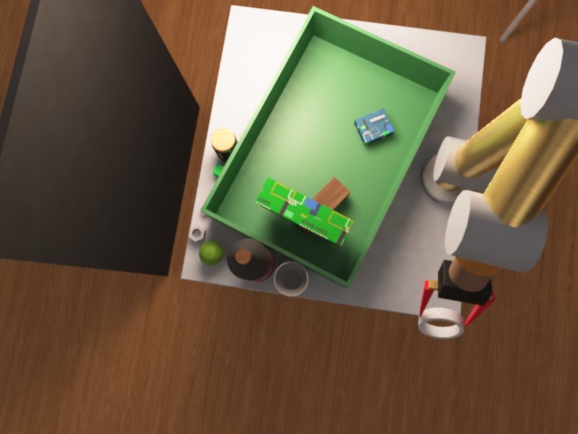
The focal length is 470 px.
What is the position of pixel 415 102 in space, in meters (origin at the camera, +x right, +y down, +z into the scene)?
(0.347, -0.313, 1.277)

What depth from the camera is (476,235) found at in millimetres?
696

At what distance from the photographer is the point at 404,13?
2271mm

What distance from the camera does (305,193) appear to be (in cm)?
124.6

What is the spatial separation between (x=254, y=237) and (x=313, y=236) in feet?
0.607

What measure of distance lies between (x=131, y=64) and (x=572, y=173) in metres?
1.923

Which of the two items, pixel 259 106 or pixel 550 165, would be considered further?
pixel 259 106

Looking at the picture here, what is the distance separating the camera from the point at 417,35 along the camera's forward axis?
1.311 m

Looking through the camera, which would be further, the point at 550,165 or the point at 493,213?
the point at 493,213

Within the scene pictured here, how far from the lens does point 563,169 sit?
25.46 inches

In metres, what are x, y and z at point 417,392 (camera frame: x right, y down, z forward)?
(0.548, 0.749, 1.996)

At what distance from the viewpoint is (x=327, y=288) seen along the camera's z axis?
1.208 m

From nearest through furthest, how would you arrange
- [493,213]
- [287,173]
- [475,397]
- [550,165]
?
1. [550,165]
2. [493,213]
3. [287,173]
4. [475,397]

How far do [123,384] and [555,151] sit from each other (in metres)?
1.951

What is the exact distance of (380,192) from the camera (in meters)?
1.241

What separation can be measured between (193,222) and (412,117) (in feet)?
2.146

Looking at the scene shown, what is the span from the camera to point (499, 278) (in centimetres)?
206.1
